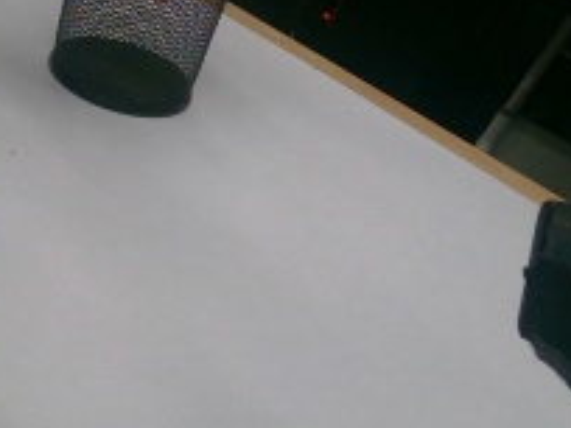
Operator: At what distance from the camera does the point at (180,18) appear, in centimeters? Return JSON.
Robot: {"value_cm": 29.1}
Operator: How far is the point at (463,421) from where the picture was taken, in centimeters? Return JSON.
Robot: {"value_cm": 23.2}
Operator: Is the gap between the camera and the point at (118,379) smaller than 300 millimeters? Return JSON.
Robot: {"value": true}
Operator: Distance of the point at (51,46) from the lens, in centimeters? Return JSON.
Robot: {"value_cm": 33.7}
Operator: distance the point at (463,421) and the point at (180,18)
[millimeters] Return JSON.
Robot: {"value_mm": 213}
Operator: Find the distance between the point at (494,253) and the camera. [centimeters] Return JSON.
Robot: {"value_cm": 34.9}
